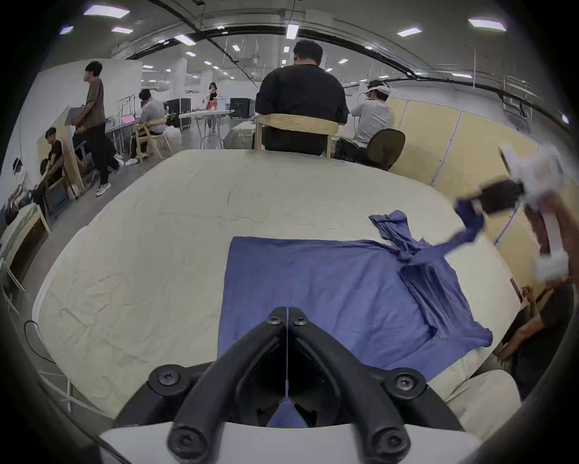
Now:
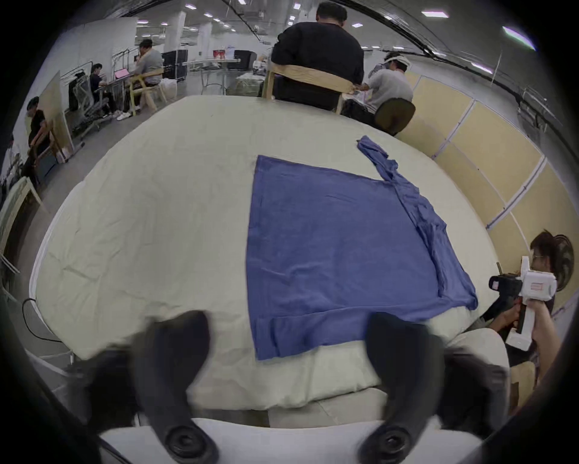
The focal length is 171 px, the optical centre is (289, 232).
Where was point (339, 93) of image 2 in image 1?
[327, 136]
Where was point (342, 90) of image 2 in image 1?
[329, 133]
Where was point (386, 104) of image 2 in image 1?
[376, 138]
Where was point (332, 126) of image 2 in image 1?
[318, 173]
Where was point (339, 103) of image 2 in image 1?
[328, 145]
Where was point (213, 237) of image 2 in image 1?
[180, 305]
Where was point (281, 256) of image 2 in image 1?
[240, 327]
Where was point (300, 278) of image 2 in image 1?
hidden
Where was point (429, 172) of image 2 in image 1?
[426, 201]
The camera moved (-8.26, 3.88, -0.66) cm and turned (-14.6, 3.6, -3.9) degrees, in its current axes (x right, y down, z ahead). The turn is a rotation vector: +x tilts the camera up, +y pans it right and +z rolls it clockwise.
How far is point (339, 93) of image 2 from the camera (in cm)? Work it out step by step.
In image 1: (327, 136)
Lens distortion: too large to triangulate
Depth ~ 84.4 cm
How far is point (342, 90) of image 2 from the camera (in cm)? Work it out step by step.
In image 1: (329, 133)
Lens distortion: too large to triangulate
Depth ~ 76.9 cm
